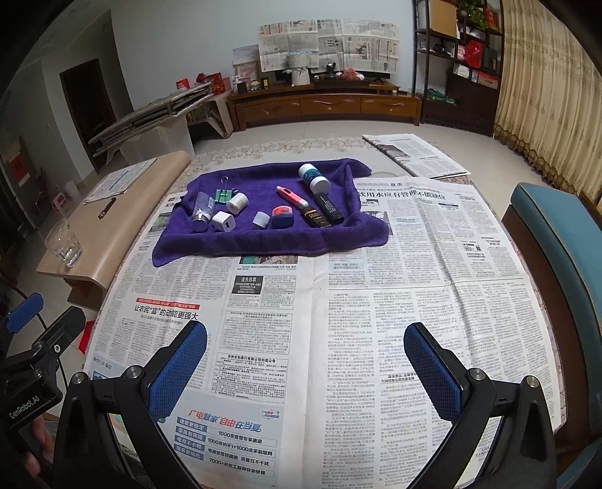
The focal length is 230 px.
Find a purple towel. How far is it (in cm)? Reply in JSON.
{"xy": [360, 230], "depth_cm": 31.5}
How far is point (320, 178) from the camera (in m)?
0.398
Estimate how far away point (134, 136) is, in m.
1.111
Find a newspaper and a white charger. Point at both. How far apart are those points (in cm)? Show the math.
Newspaper: at (410, 151), depth: about 53.9 cm
White charger: at (224, 221), depth: about 36.3 cm
Gap in the image plane: about 47.7 cm
Depth gap = 53.9 - 36.3 = 17.6 cm
Straight-line distance = sqrt(gap in the image plane^2 + depth gap^2) = sqrt(47.7^2 + 17.6^2) = 50.8 cm
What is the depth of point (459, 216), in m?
0.367
